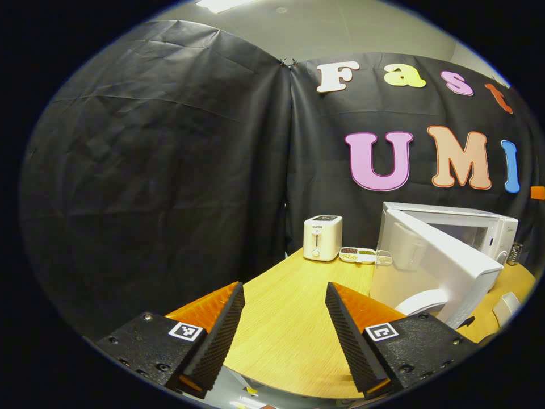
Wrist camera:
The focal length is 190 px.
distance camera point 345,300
Approximately 0.100m.
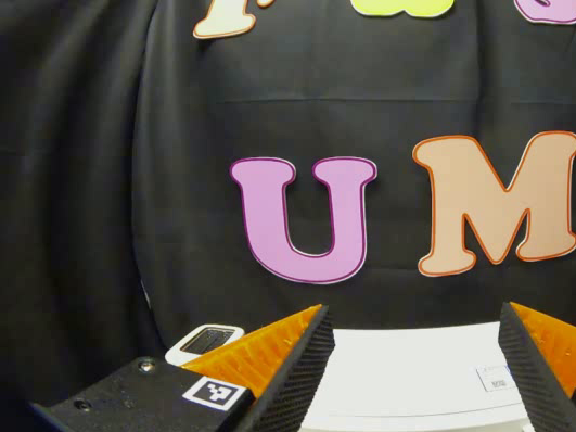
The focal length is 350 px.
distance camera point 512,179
Approximately 0.525m.
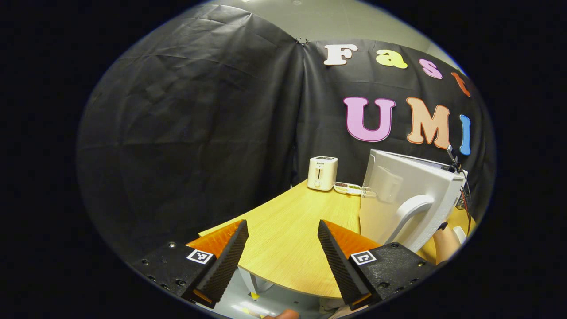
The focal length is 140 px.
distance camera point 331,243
Approximately 0.092m.
